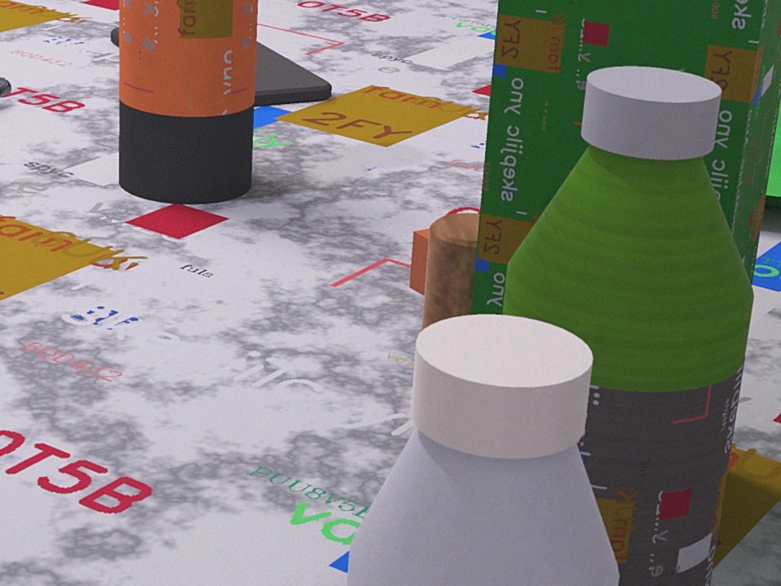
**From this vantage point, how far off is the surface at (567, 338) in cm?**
around 29.7cm

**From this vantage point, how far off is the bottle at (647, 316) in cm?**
around 37.6cm

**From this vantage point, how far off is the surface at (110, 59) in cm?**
around 97.4cm

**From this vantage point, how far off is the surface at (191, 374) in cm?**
around 59.1cm

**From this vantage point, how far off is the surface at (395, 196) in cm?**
around 78.1cm

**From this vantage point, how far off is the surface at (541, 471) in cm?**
around 28.6cm

